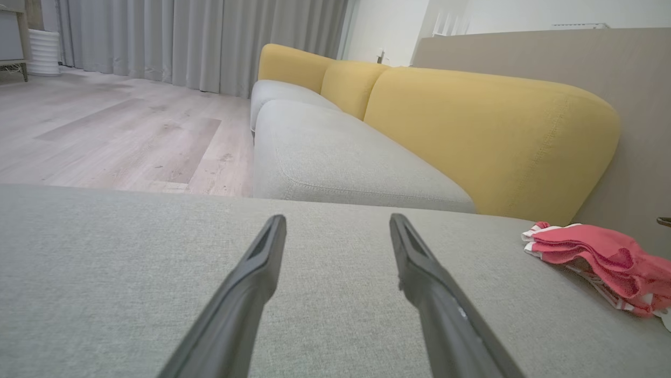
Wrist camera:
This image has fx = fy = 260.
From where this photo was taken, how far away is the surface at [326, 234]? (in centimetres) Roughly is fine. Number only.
30
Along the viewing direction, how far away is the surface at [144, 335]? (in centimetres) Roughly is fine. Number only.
15
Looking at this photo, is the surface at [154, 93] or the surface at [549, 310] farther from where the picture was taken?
surface at [154, 93]
